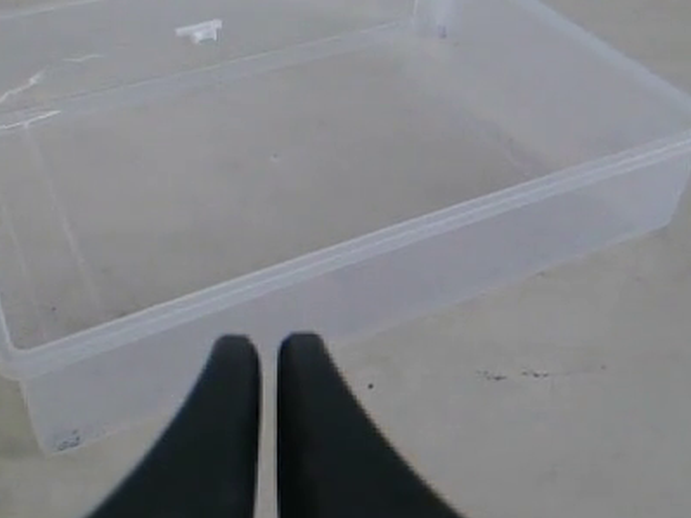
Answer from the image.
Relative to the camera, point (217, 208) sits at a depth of 0.424 metres.
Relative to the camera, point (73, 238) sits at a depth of 0.404 metres.
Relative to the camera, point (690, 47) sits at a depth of 0.565 metres.
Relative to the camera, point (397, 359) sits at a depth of 0.358 metres.
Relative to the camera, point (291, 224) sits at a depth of 0.418 metres.
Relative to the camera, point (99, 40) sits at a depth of 0.471 metres.
